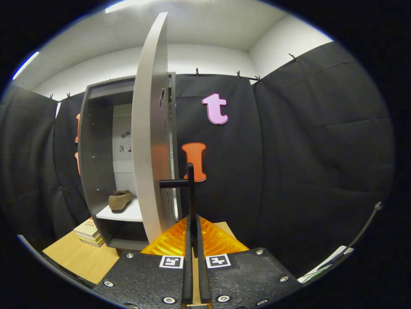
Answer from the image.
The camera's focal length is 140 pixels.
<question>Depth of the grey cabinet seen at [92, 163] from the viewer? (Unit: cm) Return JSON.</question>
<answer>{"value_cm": 43.2}</answer>
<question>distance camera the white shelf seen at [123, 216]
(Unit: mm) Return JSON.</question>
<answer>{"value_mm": 417}</answer>
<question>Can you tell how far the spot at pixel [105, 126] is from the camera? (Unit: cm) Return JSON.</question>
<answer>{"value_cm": 55.2}</answer>
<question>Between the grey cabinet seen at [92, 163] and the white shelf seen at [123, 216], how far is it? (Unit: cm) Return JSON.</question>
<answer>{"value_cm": 27.6}</answer>
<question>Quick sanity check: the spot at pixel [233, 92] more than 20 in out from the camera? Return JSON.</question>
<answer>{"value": true}</answer>
